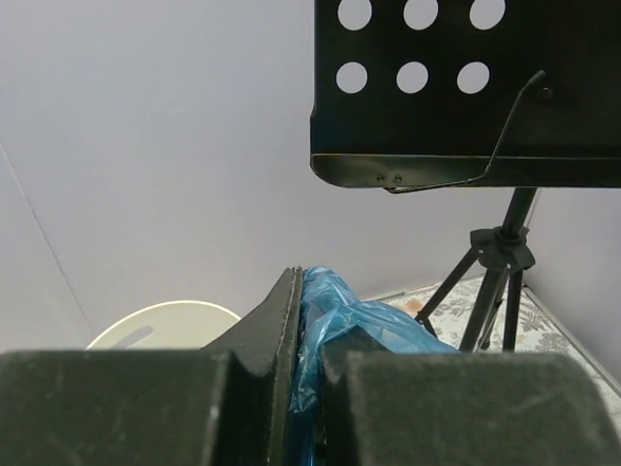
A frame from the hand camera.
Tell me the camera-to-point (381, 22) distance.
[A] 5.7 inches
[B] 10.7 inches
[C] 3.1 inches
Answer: [B] 10.7 inches
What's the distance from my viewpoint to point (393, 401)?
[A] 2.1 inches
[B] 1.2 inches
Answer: [B] 1.2 inches
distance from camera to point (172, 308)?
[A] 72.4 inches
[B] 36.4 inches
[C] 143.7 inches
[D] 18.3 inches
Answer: [D] 18.3 inches
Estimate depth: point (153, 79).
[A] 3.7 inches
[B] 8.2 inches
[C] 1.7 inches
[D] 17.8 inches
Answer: [D] 17.8 inches
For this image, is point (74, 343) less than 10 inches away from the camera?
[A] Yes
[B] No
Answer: [B] No
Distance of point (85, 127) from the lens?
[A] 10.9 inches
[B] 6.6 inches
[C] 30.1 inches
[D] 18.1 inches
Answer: [D] 18.1 inches
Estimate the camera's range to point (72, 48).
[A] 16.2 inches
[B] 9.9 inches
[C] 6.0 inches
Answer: [A] 16.2 inches
